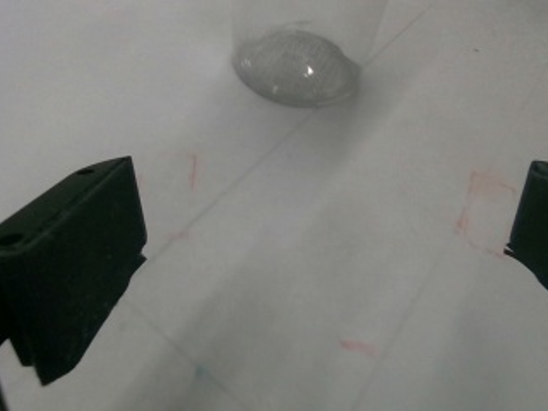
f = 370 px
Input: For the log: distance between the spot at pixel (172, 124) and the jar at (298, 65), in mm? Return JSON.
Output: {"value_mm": 74}
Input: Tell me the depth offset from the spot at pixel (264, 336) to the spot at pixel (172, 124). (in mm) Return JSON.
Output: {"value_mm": 49}
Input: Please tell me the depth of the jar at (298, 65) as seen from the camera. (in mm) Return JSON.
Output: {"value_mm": 201}
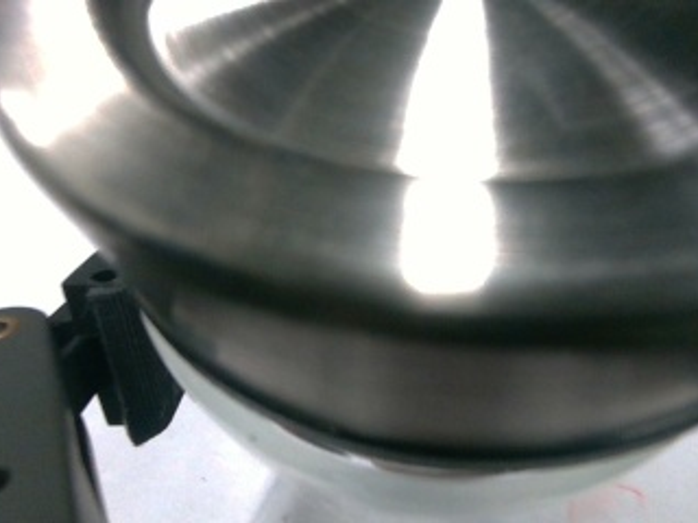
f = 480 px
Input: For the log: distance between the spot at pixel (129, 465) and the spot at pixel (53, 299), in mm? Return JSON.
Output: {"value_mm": 75}
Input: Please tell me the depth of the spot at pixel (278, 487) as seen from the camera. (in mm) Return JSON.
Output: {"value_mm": 156}
